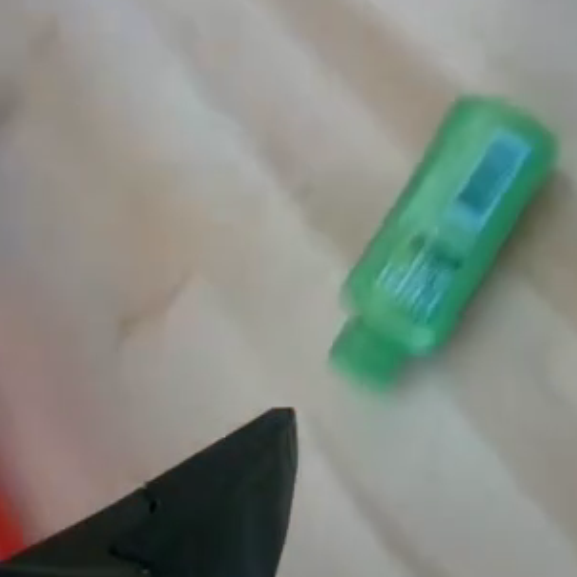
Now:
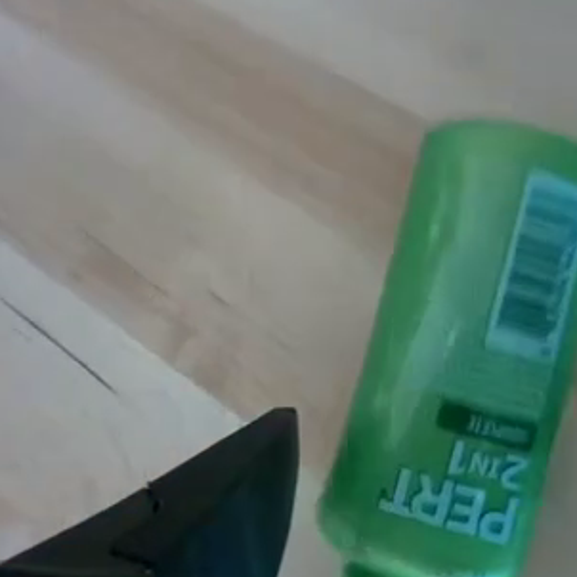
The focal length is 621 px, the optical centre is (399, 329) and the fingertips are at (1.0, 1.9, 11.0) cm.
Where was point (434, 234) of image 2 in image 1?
[437, 149]
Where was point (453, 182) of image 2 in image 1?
[460, 129]
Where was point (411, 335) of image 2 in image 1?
[411, 198]
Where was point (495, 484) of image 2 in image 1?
[431, 282]
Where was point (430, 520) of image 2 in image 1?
[394, 291]
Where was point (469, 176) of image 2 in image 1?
[469, 127]
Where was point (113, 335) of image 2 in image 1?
[270, 186]
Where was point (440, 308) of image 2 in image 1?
[428, 188]
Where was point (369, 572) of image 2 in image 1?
[360, 317]
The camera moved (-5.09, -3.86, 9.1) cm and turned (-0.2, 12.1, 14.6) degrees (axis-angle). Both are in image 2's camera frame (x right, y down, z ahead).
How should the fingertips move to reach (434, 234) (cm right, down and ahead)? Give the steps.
In image 1: (437, 149)
Lens distortion: small
Corrected for the turn = (437, 149) rotated by (0.2, -12.1, -14.6) degrees = (258, 157)
Shift in x = 258 - 434 = -176 px
Pixels from centre = 258 - 399 = -141 px
Depth = (focal length * move right - pixels from centre * move ahead) / shift = (621 * (-5.09) - (-141) * 9.1) / (-176) = (-3160.89 - (-1283.1)) / (-176) = -1877.79 / (-176) = 10.7 cm
Right of the camera = (x - centre x) * depth / focal length = (434 - 399) * 10.7 / 621 = 0.6 cm
Down from the camera = (y - centre y) * depth / focal length = (234 - 329) * 10.7 / 621 = -1.6 cm
Offset = (right, down, depth) - fingertips = (0.6, -1.6, 10.7) - (1.0, 1.9, 11.0) = (-0.4, -3.5, -0.3) cm
If I closed now, would that point be between the fingertips? no
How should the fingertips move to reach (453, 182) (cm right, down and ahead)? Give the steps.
In image 1: (460, 129)
Lens distortion: small
Corrected for the turn = (460, 129) rotated by (0.2, -12.1, -14.6) degrees = (276, 132)
Shift in x = 276 - 453 = -177 px
Pixels from centre = 276 - 399 = -123 px
Depth = (focal length * move right - pixels from centre * move ahead) / shift = (621 * (-5.09) - (-123) * 9.1) / (-177) = (-3160.89 - (-1119.3)) / (-177) = -2041.59 / (-177) = 11.5 cm
Right of the camera = (x - centre x) * depth / focal length = (453 - 399) * 11.5 / 621 = 1.0 cm
Down from the camera = (y - centre y) * depth / focal length = (182 - 329) * 11.5 / 621 = -2.7 cm
Offset = (right, down, depth) - fingertips = (1.0, -2.7, 11.5) - (1.0, 1.9, 11.0) = (0.0, -4.6, 0.5) cm
If I closed now, would that point be between the fingertips? no
